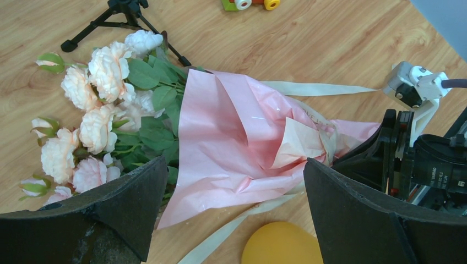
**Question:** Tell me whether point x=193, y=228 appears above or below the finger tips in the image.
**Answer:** below

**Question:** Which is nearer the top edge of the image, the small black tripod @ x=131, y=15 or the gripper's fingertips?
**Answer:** the small black tripod @ x=131, y=15

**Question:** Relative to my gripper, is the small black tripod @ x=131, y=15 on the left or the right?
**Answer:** left

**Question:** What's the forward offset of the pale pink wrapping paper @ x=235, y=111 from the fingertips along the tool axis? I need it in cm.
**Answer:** 14.9 cm

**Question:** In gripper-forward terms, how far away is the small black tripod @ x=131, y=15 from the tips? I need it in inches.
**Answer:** 10.9 in

